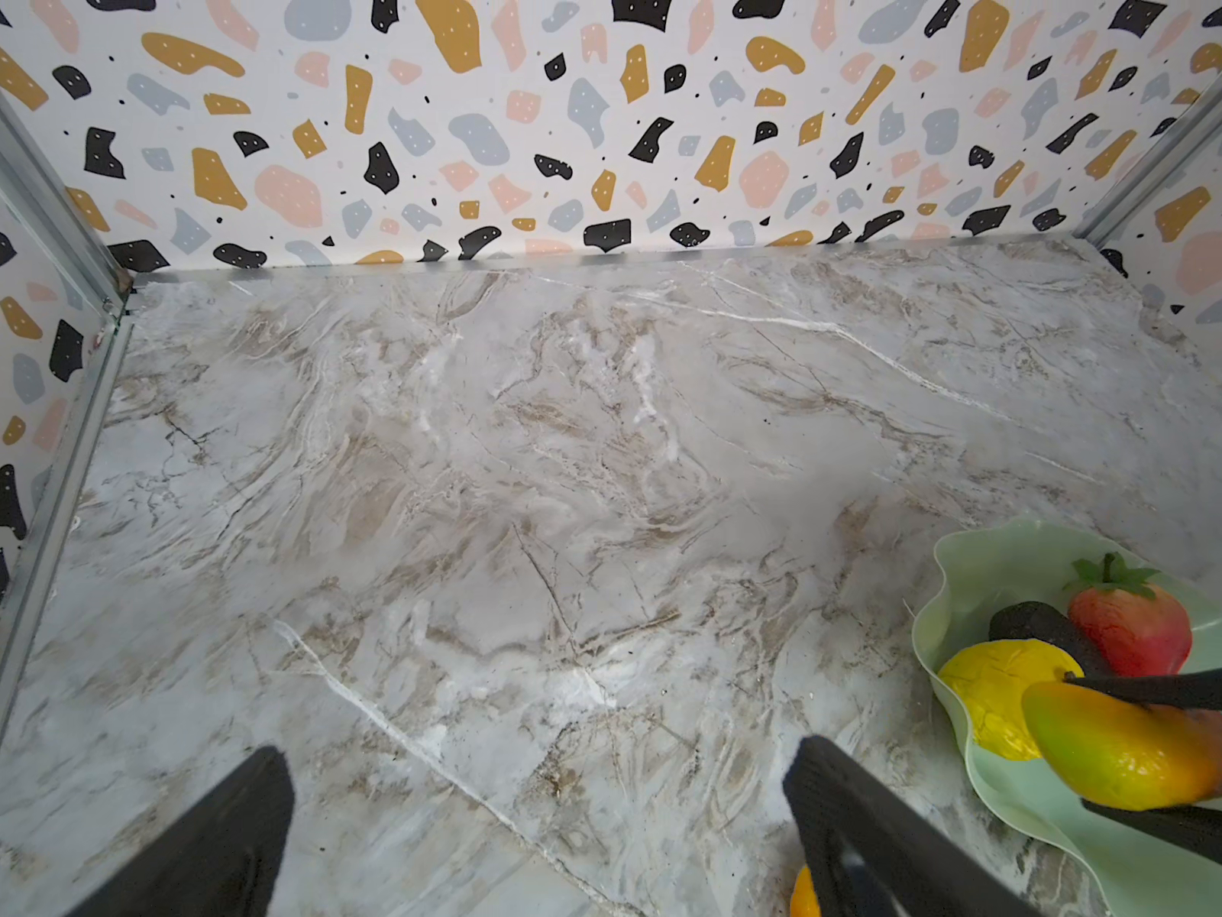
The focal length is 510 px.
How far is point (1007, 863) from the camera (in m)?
0.31
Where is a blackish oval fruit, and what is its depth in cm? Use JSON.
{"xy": [1038, 627], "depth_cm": 33.7}
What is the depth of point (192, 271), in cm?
53.3
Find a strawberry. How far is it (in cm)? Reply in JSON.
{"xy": [1133, 627], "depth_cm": 31.9}
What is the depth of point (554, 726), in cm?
33.3
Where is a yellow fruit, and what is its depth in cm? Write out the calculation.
Location: (990, 698)
Opposite edges: (978, 743), (1023, 641)
Apparent size = sqrt((1023 - 978)^2 + (743 - 641)^2) = 111 px
True size: about 6.5 cm
Distance from the camera = focal length * true size / apparent size = 510 * 6.5 / 111 = 29.9 cm
